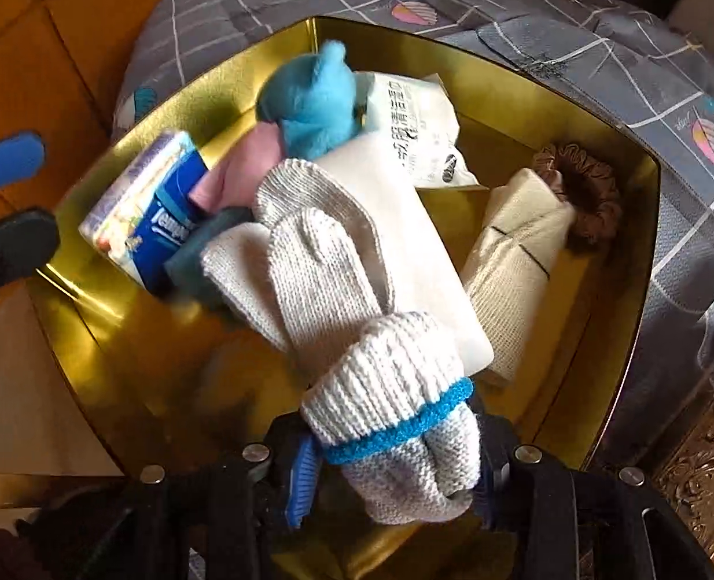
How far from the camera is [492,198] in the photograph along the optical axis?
16.8 cm

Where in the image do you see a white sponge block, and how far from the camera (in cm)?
[393, 235], 10.9 cm

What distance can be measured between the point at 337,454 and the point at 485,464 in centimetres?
3.6

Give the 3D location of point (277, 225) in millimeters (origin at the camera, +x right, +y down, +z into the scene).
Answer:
(-24, -19, 102)

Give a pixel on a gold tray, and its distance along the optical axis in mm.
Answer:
(619, 305), 127 mm

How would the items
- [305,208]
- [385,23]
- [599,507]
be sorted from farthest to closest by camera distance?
[385,23]
[305,208]
[599,507]

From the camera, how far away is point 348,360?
82 millimetres

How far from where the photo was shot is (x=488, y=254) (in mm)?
141

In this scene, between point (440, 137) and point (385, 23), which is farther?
point (385, 23)

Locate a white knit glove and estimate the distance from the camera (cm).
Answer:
(364, 328), 8.8 cm

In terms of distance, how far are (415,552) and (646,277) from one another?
0.506ft

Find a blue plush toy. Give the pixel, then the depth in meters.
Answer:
(312, 105), 0.153 meters

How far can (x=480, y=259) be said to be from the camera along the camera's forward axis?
0.141 metres

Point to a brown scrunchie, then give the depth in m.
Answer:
(584, 200), 0.175 m

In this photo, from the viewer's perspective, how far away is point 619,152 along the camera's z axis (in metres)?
0.158

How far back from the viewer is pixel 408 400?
3.15 inches

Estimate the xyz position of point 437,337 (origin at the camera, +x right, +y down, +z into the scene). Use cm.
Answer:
(2.1, 1.2, 8.9)

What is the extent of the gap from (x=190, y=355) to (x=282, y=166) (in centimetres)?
10.7

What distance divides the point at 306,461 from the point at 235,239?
7.3 centimetres

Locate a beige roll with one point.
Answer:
[521, 258]

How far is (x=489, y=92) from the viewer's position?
7.71 inches

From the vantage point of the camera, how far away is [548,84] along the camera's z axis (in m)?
0.242

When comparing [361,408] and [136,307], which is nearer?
[361,408]
